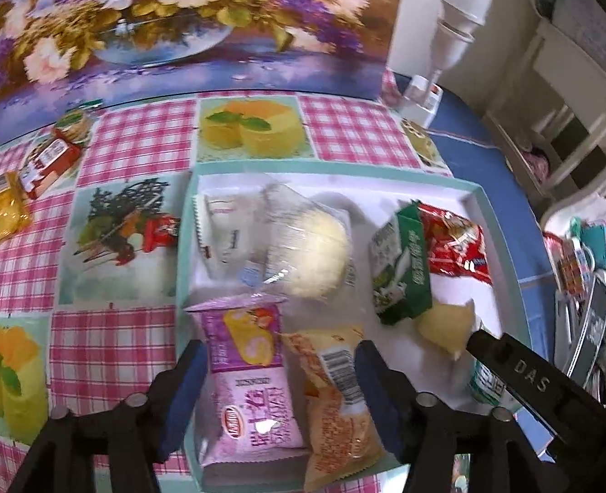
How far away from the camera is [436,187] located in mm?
266

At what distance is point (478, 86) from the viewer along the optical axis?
0.43m

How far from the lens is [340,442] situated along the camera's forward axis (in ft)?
0.41

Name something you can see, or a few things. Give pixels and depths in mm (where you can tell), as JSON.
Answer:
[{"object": "pink cake pack", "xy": [251, 385], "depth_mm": 133}, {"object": "shallow mint-rimmed tray", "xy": [458, 300]}, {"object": "red pack", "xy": [49, 166]}, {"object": "orange barcode pack", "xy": [340, 411], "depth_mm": 129}, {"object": "flower painting", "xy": [171, 23]}, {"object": "yellow pack", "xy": [1, 209]}]

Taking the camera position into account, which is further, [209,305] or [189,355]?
[209,305]

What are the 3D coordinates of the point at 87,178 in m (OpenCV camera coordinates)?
(-0.215, -0.076, 0.215)

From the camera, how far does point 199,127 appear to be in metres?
0.27

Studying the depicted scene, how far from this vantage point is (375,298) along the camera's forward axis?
8.07 inches

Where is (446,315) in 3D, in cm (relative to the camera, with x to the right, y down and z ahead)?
(10.7, 4.7, 18.1)

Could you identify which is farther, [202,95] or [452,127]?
[452,127]

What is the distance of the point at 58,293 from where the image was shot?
0.16 metres

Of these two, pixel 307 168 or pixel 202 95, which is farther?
pixel 202 95

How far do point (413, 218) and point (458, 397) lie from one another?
0.15 meters

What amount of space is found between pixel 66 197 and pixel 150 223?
0.12 m

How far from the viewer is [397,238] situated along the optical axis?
0.19 meters

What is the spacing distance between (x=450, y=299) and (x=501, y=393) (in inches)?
3.89

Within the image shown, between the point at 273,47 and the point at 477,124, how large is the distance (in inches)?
15.05

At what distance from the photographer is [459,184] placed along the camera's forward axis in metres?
0.26
